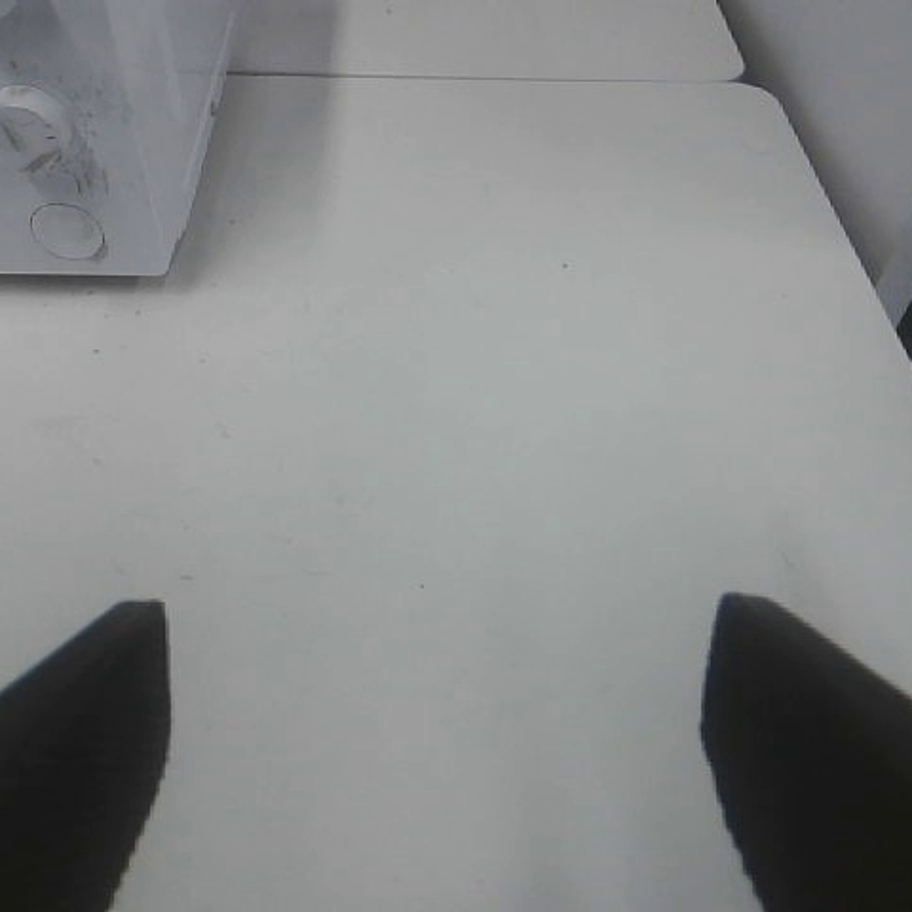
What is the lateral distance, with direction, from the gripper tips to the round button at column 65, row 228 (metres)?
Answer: About 0.183 metres to the left, I think.
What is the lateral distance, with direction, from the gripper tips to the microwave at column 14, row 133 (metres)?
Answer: About 0.184 metres to the left, I think.
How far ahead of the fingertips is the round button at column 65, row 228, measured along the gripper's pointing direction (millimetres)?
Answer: It's 394 millimetres.
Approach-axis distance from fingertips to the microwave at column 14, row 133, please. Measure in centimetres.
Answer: I'd say 35.1 centimetres.
